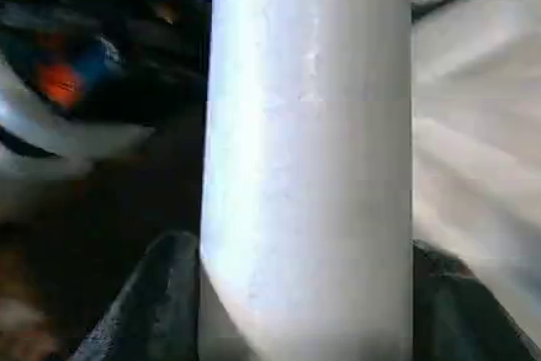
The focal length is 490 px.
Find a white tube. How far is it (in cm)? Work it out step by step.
Location: (306, 228)
Edges: (204, 216), (409, 223)
Size in pixels = √((409 - 204)² + (223 - 216)²) = 205 px
Physical size ≈ 3.9 cm
Depth = focal length × physical size / size in pixels = 490 × 3.9 / 205 = 9.3 cm
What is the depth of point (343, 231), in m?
0.086
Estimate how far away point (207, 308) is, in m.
0.090
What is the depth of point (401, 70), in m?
0.095
